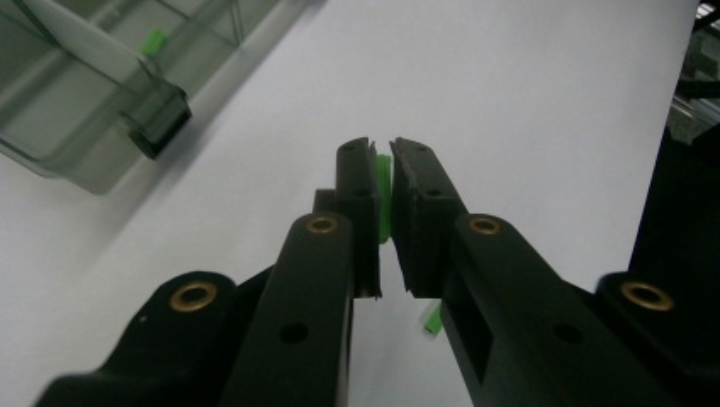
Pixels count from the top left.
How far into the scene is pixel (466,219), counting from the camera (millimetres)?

81 mm or so.

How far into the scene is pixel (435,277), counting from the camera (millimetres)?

90 mm or so.

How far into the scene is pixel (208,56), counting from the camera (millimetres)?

161 mm or so.

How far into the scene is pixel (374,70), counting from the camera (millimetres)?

198 mm or so.

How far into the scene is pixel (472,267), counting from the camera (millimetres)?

70 mm or so.

